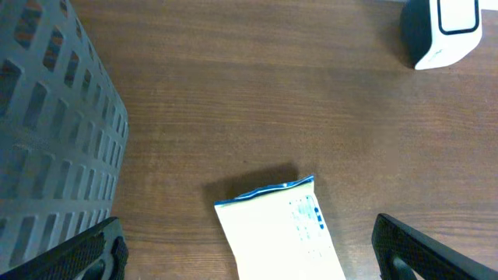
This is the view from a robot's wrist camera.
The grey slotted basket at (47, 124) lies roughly 15.7 centimeters from the fingertips.
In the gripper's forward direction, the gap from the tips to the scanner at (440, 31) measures 33.8 centimeters.
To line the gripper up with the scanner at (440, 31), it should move 28.3 centimeters right and 5.5 centimeters up.
